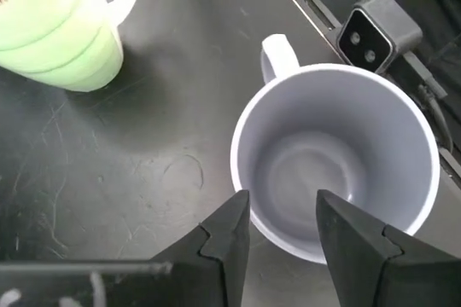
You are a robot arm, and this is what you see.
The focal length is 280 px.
If you cropped inward from the left edge of this photo, which would be cut off first, the cup or the mug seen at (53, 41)?
the mug
Going from the top of the image toward the bottom, which do you get to later: the mug or the cup?
the cup
To widen the gap between the mug and the cup by moving only the mug, should it be shoved right or left in the image?
left
Rejecting the object shown higher in the frame, which of the cup or the mug would be chosen?
the cup
